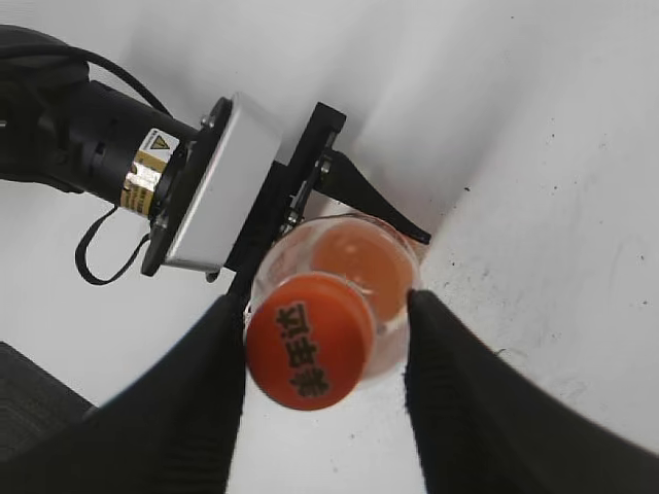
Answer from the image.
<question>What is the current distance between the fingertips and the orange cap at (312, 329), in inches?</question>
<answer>approximately 0.2in</answer>
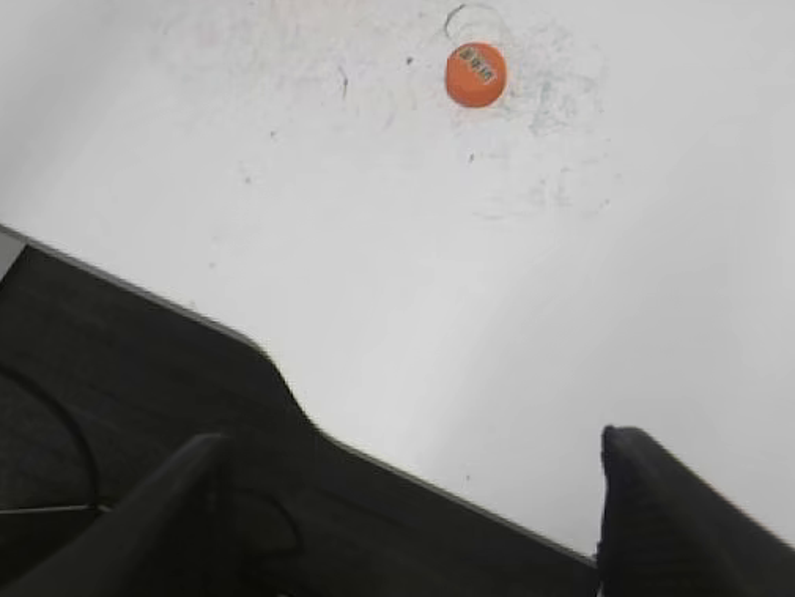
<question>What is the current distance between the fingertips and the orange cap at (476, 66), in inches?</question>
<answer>approximately 11.5in</answer>
